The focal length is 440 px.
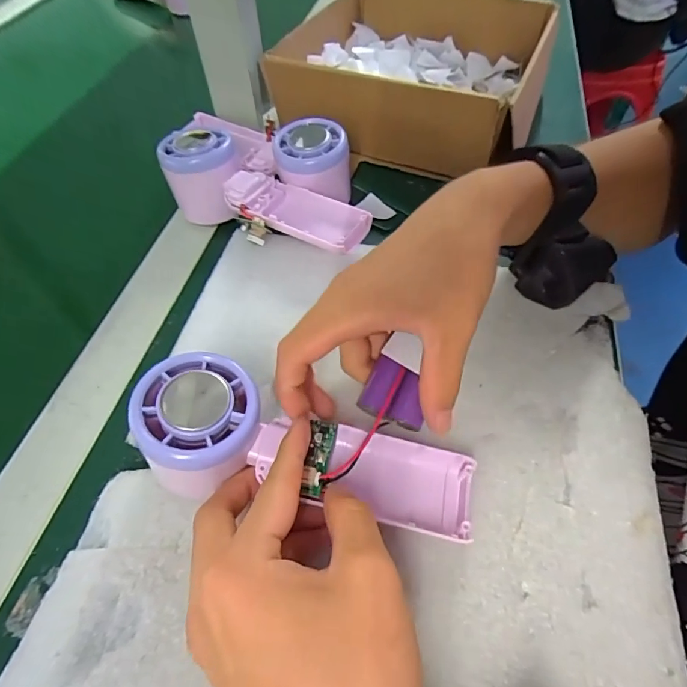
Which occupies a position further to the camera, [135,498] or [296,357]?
[135,498]

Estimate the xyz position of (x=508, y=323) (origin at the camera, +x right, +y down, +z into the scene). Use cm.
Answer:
(10.8, -1.3, 29.0)

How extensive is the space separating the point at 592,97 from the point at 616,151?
1.110m

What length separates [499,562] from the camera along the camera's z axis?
0.210 m

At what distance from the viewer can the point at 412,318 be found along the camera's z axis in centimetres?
20.5

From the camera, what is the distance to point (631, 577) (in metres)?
0.203

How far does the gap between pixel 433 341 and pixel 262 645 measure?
13.6 centimetres

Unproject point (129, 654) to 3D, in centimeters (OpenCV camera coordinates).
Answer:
(-9.3, 13.6, 19.3)

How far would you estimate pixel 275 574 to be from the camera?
5.84 inches

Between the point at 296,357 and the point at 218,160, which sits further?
the point at 218,160

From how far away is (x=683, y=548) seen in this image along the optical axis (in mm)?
212

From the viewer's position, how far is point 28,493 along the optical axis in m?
0.241

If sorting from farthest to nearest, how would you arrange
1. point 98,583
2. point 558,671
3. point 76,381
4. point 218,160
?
point 218,160, point 76,381, point 98,583, point 558,671

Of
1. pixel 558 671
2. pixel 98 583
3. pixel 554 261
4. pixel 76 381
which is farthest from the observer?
pixel 76 381

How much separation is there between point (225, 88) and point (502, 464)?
1.272 feet

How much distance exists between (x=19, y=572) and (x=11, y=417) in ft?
2.373

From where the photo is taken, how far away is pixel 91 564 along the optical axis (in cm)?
21.2

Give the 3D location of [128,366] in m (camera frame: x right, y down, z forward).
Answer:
(-0.138, 0.015, 0.285)

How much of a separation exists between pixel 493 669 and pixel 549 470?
3.78 inches

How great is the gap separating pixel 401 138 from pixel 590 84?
1040 millimetres

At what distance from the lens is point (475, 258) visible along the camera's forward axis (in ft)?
0.664

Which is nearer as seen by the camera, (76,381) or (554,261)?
(554,261)

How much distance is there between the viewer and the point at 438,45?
0.464m
